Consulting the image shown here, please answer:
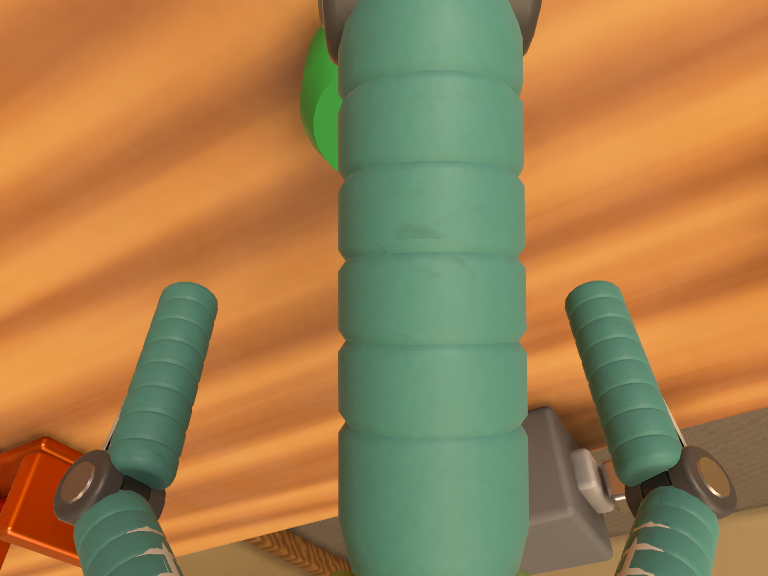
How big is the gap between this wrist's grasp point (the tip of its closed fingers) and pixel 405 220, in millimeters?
92

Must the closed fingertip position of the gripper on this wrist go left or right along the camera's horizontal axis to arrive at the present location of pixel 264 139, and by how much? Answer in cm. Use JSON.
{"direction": "left", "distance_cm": 3.8}

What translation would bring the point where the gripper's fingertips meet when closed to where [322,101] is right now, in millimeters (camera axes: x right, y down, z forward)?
(-17, -27, 14)

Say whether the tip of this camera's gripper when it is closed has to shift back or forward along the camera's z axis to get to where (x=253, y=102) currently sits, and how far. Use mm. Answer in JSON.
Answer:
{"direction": "forward", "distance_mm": 43}

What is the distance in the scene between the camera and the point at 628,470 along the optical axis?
11.8cm

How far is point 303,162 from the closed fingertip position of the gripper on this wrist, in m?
0.068

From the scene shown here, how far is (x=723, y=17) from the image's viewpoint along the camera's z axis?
157 millimetres

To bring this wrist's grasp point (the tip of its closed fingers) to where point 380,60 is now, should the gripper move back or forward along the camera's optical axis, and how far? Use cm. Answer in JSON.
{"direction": "back", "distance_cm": 9.0}

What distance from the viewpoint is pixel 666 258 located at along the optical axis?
222 millimetres

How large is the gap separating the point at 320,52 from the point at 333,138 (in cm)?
2.0

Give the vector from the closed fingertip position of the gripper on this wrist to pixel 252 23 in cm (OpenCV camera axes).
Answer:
(-3.6, -5.1, 2.6)

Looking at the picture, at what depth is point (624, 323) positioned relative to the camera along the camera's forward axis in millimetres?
137

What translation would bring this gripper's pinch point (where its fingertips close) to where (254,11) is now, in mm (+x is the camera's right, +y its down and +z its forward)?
(-35, -53, 24)

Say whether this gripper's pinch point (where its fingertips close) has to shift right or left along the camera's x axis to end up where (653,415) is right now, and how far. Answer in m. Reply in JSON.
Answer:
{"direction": "right", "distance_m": 0.052}

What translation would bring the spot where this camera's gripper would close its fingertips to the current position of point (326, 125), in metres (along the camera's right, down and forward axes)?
(-0.016, -0.022, 0.019)

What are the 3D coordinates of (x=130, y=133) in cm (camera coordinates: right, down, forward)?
(-7.5, -4.6, 17.9)

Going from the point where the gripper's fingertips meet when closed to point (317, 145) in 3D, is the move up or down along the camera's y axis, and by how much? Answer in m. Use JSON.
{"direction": "up", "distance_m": 0.018}

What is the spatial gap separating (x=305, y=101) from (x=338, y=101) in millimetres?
10

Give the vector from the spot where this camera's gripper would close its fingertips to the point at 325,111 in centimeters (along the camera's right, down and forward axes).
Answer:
(-1.6, -2.5, 1.6)
